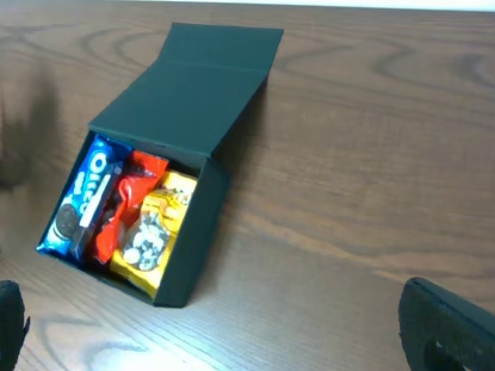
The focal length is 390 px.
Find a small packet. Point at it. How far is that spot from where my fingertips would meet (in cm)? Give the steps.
Where the fingertips would meet: at (205, 309), depth ≈ 9.5 cm
Small packet: at (79, 212), depth ≈ 50.3 cm
Forward = object depth − fingertip depth = 50.3 − 9.5 = 40.8 cm
Right of the fingertips ≈ -16.5 cm
Down from the fingertips ≈ 2.4 cm
Distance = √(forward² + right² + down²) = √(40.8² + (-16.5)² + 2.4²) = 44.1 cm
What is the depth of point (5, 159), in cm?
71.2
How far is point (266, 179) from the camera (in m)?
0.51
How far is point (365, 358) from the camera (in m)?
0.40
